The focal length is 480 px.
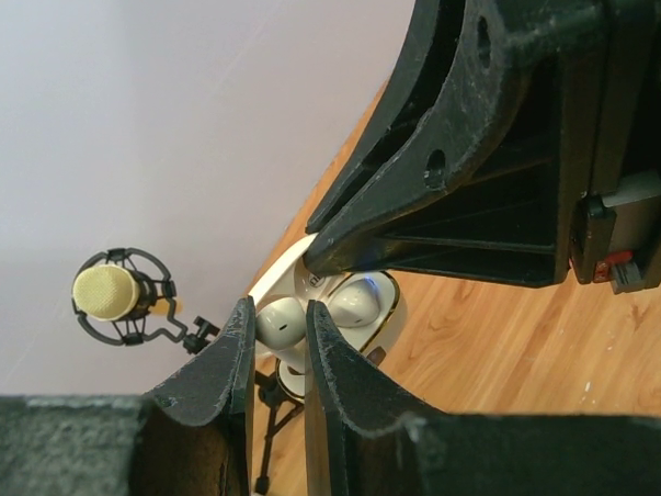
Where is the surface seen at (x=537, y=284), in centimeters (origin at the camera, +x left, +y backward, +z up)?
(-5.9, -14.2, -1.1)

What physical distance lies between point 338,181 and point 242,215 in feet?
1.95

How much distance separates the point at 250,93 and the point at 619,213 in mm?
653

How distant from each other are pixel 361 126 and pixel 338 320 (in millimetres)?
697

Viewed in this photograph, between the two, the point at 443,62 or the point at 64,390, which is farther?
the point at 64,390

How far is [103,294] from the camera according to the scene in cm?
37.8

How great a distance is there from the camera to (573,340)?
1.456 feet

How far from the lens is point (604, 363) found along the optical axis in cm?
41.9

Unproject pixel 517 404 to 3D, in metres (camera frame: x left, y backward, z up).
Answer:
(-0.168, -0.440, -0.141)

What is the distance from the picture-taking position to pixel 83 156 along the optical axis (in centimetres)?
56.5

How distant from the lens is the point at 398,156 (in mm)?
118

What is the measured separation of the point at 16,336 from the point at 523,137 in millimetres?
650

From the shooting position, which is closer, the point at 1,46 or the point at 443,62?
the point at 443,62

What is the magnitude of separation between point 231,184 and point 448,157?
638 mm

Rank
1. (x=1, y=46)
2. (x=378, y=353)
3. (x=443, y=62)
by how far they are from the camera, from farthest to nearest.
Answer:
(x=1, y=46) → (x=378, y=353) → (x=443, y=62)

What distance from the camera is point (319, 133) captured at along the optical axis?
0.79 m

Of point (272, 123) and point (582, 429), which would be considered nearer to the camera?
point (582, 429)

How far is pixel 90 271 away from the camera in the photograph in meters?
0.38

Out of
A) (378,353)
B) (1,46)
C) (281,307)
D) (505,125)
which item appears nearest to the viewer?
(505,125)

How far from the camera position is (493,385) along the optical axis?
0.46 m

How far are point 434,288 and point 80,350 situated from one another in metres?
0.47

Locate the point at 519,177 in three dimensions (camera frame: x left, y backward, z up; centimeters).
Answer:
(-4.5, -11.8, 1.7)

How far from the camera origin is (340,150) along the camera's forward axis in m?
0.81
